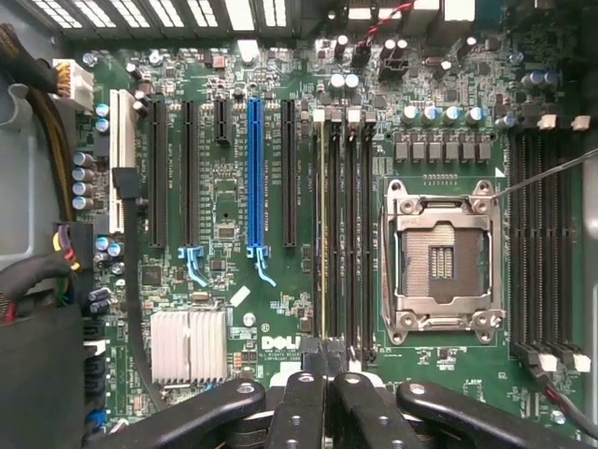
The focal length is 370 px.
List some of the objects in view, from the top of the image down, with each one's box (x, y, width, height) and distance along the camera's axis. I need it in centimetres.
green computer motherboard: [90, 22, 493, 413], 23.2 cm
white expansion slot: [108, 90, 28, 144], 21.7 cm
blue expansion slot: [247, 98, 29, 188], 21.8 cm
black expansion slot: [214, 99, 18, 46], 22.6 cm
black expansion slot: [280, 100, 18, 148], 22.4 cm
black expansion slot: [147, 101, 21, 148], 22.4 cm
black expansion slot: [179, 101, 21, 146], 22.4 cm
black memory slot: [326, 123, 15, 214], 22.8 cm
black memory slot: [361, 124, 15, 238], 22.9 cm
black memory slot: [345, 130, 15, 218], 22.8 cm
black memory slot: [524, 130, 18, 213], 22.9 cm
black memory slot: [311, 131, 12, 206], 23.0 cm
black memory slot: [557, 131, 18, 211], 22.9 cm
black memory slot: [508, 132, 18, 210], 22.8 cm
black memory slot: [540, 132, 20, 211], 23.0 cm
black cable: [112, 168, 54, 243], 21.0 cm
blue expansion slot: [178, 246, 30, 41], 21.7 cm
black cable: [544, 380, 54, 61], 20.2 cm

